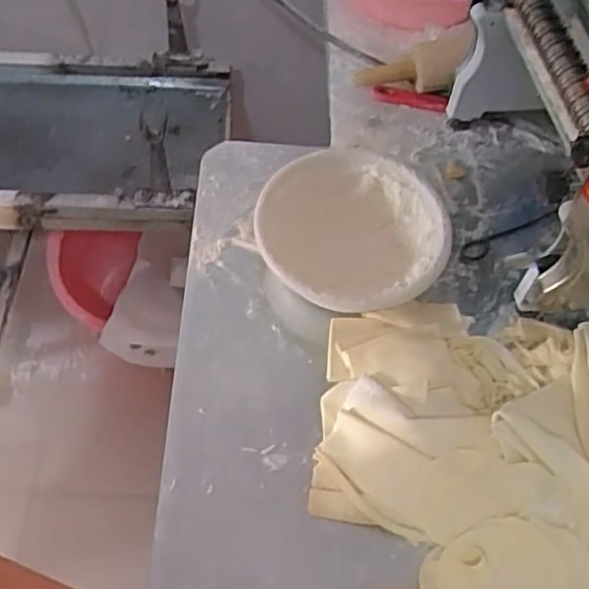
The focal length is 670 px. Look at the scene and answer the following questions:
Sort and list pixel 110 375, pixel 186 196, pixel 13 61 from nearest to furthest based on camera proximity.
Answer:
pixel 186 196 → pixel 13 61 → pixel 110 375

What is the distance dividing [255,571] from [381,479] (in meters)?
0.130

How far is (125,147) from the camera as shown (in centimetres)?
122.3

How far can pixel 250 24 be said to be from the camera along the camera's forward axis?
1.186 meters

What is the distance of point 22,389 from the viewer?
5.017 ft

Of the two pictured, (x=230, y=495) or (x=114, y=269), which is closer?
(x=230, y=495)

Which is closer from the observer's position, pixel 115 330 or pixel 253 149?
pixel 253 149

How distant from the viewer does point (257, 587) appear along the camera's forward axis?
0.548 m

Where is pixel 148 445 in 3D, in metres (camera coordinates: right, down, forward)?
(-0.320, 0.331, 1.474)

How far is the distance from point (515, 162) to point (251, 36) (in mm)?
604

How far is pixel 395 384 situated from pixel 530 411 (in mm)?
122

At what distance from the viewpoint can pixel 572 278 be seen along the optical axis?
0.612 meters

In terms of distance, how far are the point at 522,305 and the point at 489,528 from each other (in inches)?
9.12

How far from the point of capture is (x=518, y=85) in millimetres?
784

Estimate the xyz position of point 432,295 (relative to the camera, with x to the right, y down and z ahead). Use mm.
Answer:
(147, 1, 713)

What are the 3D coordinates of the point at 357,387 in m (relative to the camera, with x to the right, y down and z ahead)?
(0.058, 0.087, 0.624)

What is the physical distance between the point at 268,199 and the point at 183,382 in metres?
0.215

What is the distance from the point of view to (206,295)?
70.3 cm

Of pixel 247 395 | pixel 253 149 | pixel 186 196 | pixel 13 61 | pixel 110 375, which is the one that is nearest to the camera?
pixel 247 395

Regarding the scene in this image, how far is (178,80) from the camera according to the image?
4.164 ft

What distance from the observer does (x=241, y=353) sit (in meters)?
0.666

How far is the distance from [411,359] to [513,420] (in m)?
0.107

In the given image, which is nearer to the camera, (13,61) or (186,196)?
(186,196)
